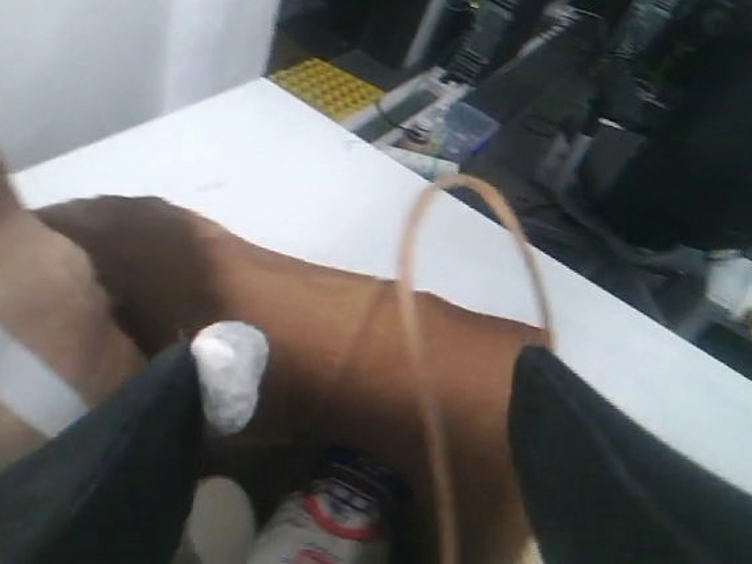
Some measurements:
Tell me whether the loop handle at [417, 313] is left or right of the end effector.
right
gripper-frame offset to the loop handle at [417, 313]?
right 2.4 centimetres, down 4.9 centimetres and forward 11.8 centimetres
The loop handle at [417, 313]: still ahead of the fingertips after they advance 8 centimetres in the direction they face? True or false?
true
